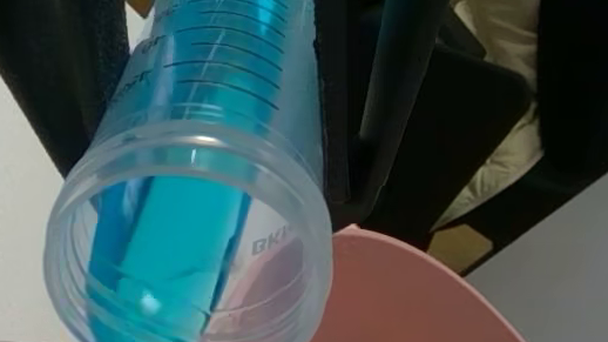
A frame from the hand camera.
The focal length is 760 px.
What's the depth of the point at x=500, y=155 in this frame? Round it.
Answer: 0.99 meters
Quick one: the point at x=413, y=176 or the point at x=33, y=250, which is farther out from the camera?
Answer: the point at x=413, y=176
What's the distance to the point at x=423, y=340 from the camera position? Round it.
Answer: 0.26 meters
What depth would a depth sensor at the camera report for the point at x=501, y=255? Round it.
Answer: 0.80 meters
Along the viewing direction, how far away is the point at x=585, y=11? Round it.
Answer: 0.91 meters
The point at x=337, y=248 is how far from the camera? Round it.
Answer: 0.24 meters
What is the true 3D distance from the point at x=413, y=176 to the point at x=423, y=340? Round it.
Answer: 0.65 meters
